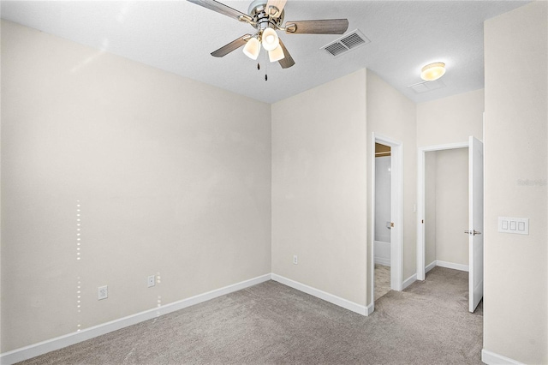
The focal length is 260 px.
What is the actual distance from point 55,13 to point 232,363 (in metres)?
3.15

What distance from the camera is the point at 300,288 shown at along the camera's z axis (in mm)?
3693

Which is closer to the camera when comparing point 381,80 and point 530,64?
point 530,64

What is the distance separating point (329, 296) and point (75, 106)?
11.3ft

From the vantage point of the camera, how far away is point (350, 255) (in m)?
3.16

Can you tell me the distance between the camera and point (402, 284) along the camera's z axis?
12.2ft

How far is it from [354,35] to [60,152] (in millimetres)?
2848

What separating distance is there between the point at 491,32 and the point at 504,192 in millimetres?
1280

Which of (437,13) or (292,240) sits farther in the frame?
(292,240)

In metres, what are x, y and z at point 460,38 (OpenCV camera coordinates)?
(1.68, -1.29, 2.39)

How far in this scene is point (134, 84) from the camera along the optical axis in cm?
284

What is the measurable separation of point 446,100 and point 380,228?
8.17ft

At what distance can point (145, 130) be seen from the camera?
2.91 meters

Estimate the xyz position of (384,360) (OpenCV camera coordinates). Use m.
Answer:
(0.91, 1.47, 2.19)

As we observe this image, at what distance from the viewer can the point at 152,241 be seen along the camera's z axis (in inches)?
116

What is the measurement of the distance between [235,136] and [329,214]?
5.51 feet

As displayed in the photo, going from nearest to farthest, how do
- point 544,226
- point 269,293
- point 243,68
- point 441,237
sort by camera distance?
point 544,226, point 243,68, point 269,293, point 441,237

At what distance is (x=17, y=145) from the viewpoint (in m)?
2.21

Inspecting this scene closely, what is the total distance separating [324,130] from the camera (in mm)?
3477

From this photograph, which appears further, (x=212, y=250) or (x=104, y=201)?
(x=212, y=250)

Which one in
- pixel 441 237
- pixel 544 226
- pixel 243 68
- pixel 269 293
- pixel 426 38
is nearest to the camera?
pixel 544 226

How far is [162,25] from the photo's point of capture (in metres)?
2.22

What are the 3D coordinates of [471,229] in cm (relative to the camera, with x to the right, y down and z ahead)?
(225, 53, 301)
